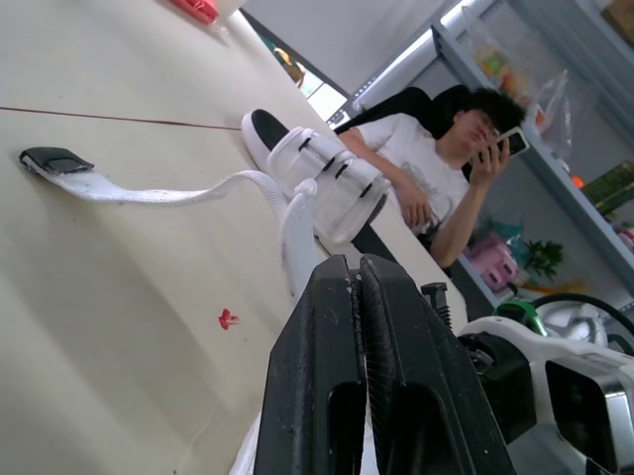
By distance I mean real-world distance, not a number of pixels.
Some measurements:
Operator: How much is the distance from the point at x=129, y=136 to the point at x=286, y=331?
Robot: 212 mm
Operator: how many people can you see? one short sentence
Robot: There is one person in view.
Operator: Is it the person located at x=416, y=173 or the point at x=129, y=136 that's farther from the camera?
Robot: the person located at x=416, y=173
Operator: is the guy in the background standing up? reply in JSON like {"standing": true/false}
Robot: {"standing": false}
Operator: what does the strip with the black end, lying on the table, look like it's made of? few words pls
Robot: woven fabric webbing
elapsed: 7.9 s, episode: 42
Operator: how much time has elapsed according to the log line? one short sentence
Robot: The elapsed time is 7.9 s.
